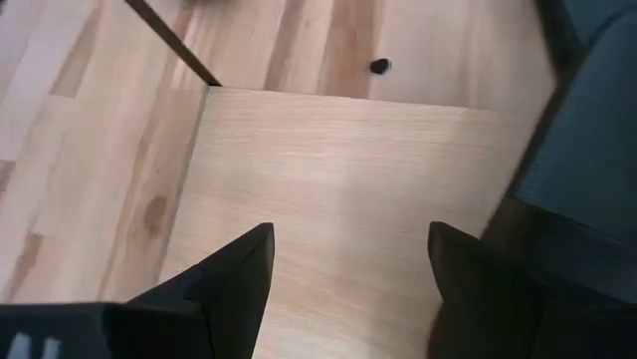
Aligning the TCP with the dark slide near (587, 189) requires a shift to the right.
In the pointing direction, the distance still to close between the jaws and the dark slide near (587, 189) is 0.035 m.
